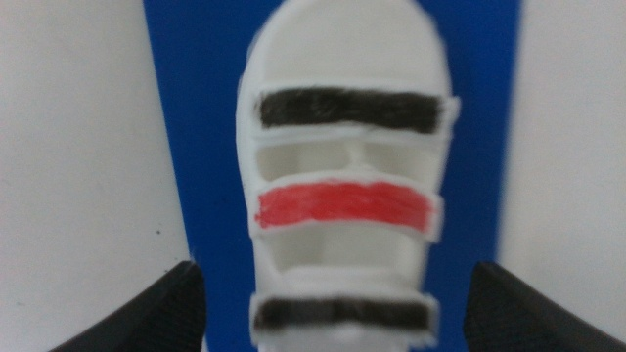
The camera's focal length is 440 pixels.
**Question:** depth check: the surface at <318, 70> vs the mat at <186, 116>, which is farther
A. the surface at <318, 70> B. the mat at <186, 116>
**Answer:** B.

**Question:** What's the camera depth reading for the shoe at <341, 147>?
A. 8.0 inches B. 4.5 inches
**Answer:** B.

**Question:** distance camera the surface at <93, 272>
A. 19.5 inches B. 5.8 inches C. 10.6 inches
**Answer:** B.

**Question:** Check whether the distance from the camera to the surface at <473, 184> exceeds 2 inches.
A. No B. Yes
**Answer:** B.

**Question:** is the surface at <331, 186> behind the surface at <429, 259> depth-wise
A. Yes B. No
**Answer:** B.

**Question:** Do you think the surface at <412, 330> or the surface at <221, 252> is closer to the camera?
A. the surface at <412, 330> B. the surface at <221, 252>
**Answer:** A.

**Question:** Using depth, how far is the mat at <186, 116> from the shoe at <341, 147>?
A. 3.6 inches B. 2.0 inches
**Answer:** B.

